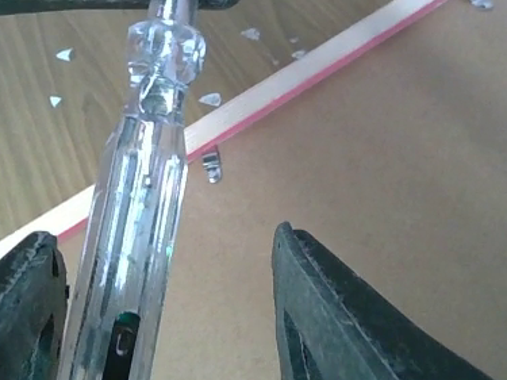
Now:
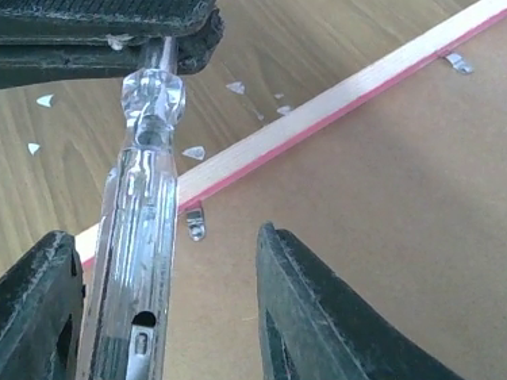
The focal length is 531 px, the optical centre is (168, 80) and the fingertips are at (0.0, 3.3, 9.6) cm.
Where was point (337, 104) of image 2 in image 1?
[351, 47]
